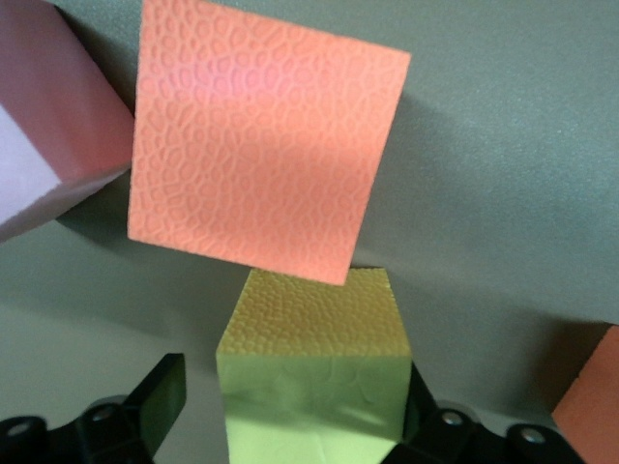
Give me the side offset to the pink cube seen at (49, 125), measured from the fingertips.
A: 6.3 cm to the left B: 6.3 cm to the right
A: 6.3 cm to the left
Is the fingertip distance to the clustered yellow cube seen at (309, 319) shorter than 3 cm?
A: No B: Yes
A: No
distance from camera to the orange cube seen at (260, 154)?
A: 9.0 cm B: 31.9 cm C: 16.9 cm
A: 9.0 cm
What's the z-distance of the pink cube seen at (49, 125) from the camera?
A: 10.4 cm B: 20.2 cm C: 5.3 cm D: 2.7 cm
A: 10.4 cm
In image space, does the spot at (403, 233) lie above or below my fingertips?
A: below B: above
B: above
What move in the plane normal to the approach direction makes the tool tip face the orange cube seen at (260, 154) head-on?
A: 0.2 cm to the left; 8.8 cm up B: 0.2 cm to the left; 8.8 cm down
A: 0.2 cm to the left; 8.8 cm up
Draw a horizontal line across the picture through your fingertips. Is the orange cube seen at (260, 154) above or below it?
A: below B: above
B: above
